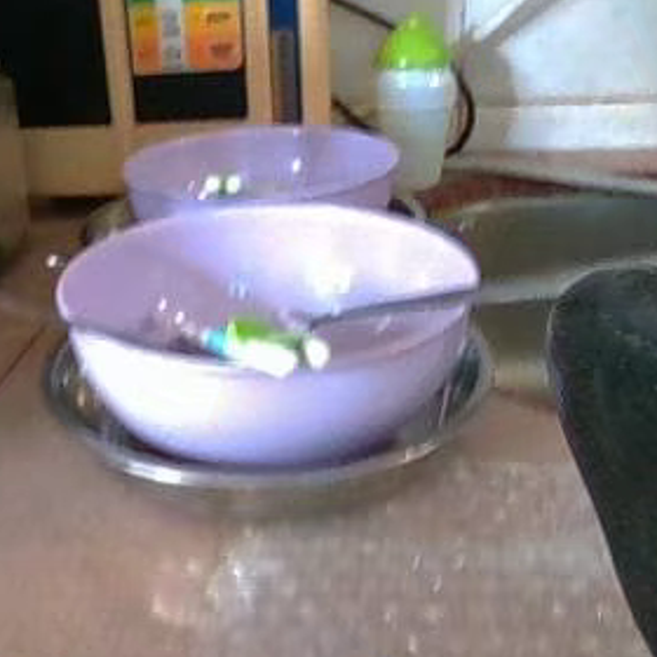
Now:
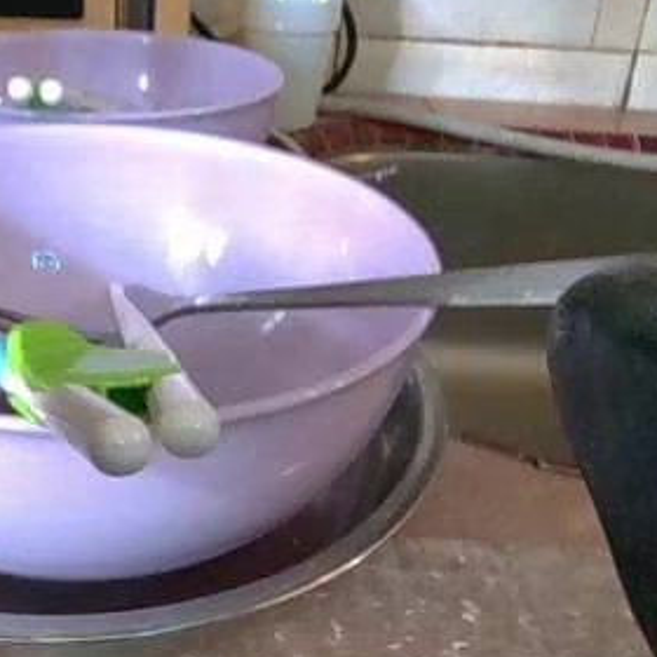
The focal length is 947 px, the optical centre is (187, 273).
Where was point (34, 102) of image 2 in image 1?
[220, 193]
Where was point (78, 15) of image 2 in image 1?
[244, 115]
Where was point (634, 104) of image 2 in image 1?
out of view
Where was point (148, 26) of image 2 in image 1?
[298, 120]
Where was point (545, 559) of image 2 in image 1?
[572, 472]
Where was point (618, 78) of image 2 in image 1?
out of view
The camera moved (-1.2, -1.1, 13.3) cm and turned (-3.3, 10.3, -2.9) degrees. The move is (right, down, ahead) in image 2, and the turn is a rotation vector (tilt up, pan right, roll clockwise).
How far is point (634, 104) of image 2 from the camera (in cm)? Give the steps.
Match in image 1: out of view, so can't triangulate
Estimated depth ≈ 61.9 cm
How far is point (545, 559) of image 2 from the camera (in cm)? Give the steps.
Match in image 1: (572, 472)
Lens distortion: small
Corrected for the turn = (572, 472) rotated by (3.3, -10.3, 2.9) degrees = (374, 420)
Shift in x = 374 - 545 = -171 px
Pixels from centre = 374 - 187 = 187 px
Depth = (focal length × move right - pixels from centre × move ahead) / shift = (947 × (-1.2) - 187 × 13.3) / (-171) = (-1136.4 - 2487.1) / (-171) = -3623.5 / (-171) = 21.2 cm
